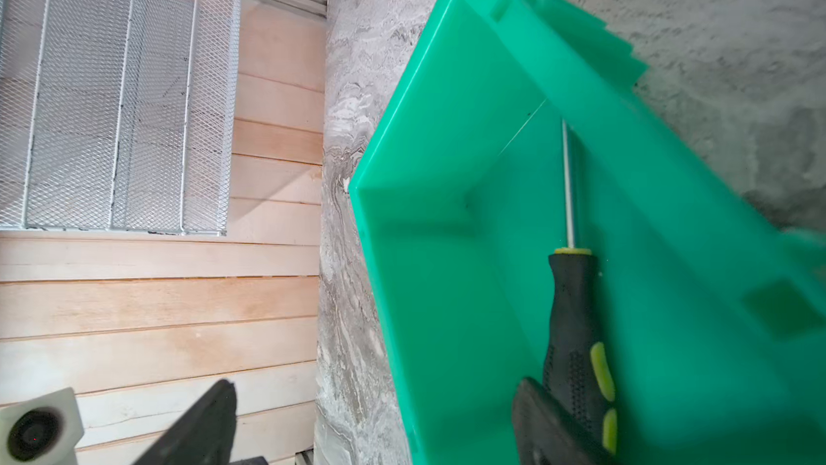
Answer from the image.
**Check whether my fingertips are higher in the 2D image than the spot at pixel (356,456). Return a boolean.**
True.

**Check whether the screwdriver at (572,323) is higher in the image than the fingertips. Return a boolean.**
True.

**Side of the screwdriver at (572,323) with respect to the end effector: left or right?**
Confirmed: right.

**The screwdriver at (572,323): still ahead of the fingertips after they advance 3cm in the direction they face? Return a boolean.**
true

